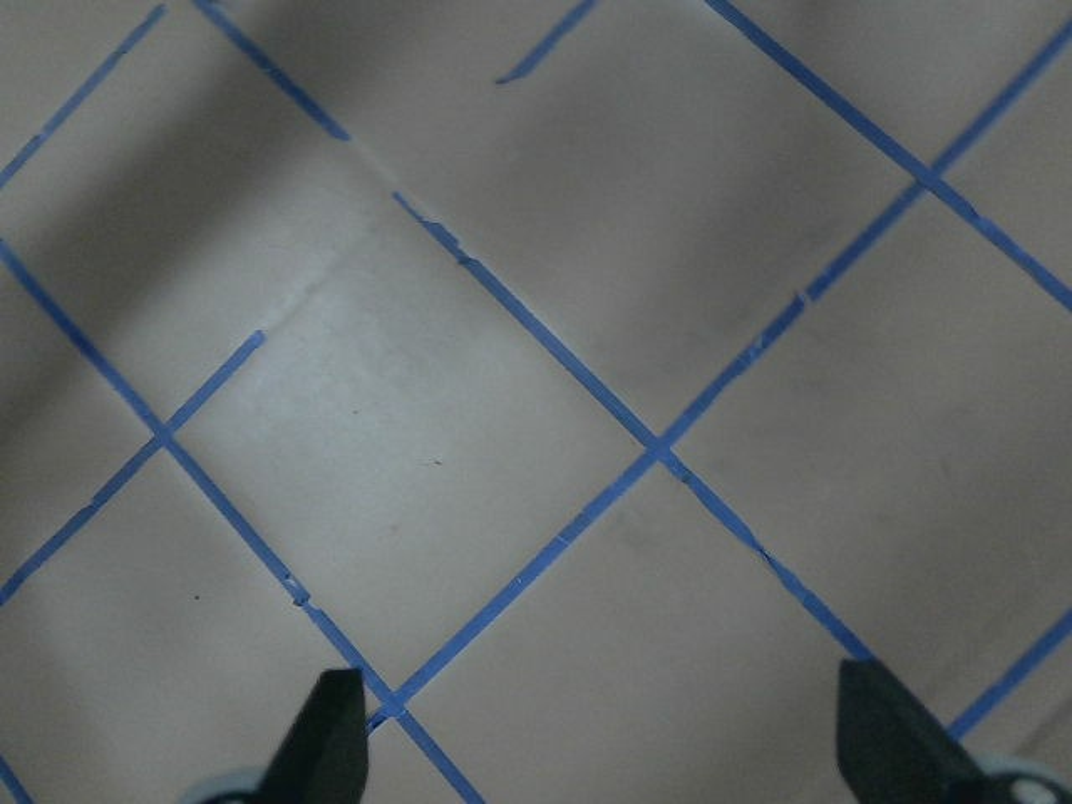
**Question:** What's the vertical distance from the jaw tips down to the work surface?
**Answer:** 33.4 cm

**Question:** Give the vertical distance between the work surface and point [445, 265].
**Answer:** 0.0 cm

